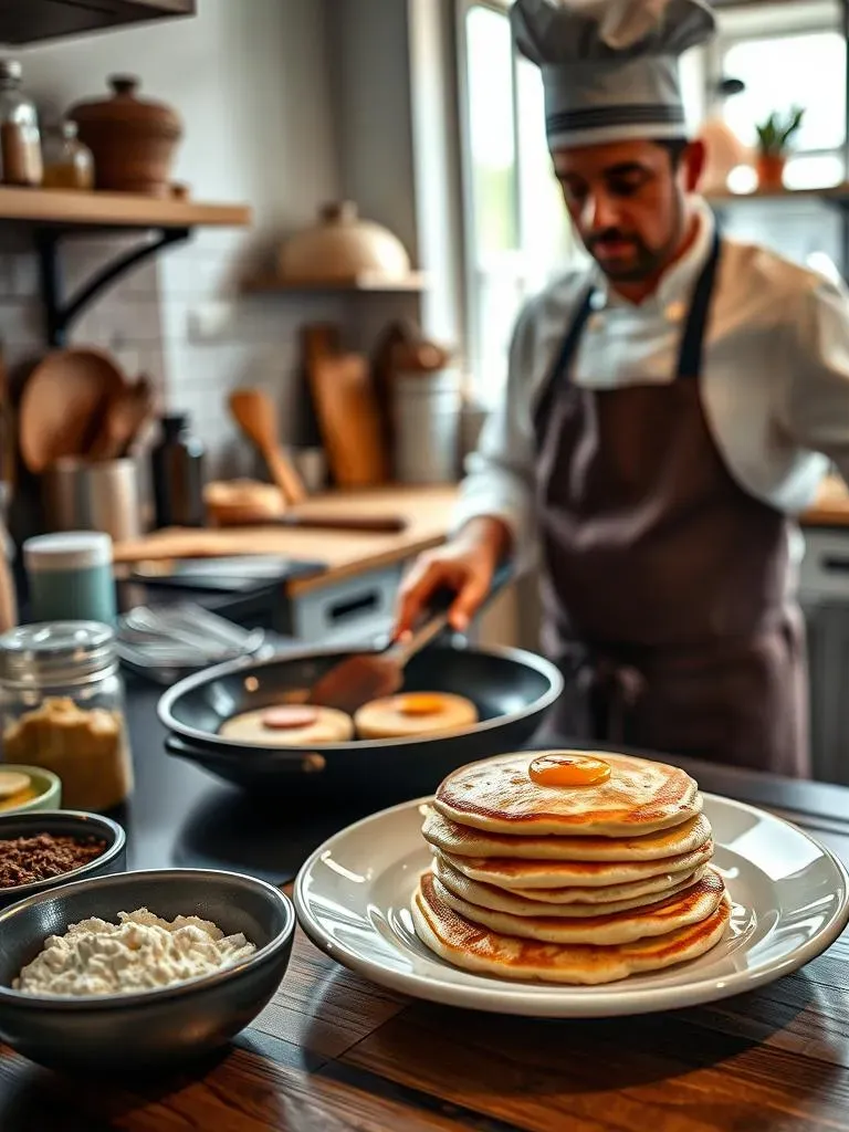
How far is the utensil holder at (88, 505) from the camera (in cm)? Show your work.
Edges: (47, 499), (140, 499)
Actual span ≈ 19.8 cm
Span in pixels = 140 - 47 = 93 px
Focal length ≈ 1250 px
Distance from the camera = focal length × actual span / span in pixels = 1250 × 19.8 / 93 = 266.1 cm
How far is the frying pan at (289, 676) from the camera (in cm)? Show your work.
Edges: (158, 720), (562, 689)
Actual span ≈ 38.5 cm
Span in pixels = √((562 - 158)² + (720 - 689)²) = 405 px
Distance from the camera = focal length × actual span / span in pixels = 1250 × 38.5 / 405 = 118.8 cm
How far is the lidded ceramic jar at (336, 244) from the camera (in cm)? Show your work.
Edges: (277, 258), (410, 263)
Actual span ≈ 35.2 cm
Span in pixels = √((410 - 277)² + (263 - 258)²) = 133 px
Distance from the camera = focal length × actual span / span in pixels = 1250 × 35.2 / 133 = 330.8 cm
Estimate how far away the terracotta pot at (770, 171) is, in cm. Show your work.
Edges: (770, 153), (770, 191)
Actual span ≈ 10.5 cm
Span in pixels = 191 - 153 = 38 px
Distance from the camera = focal length × actual span / span in pixels = 1250 × 10.5 / 38 = 345.4 cm
